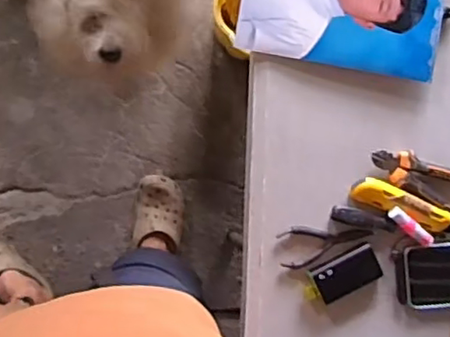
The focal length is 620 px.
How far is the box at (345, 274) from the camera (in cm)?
75.0
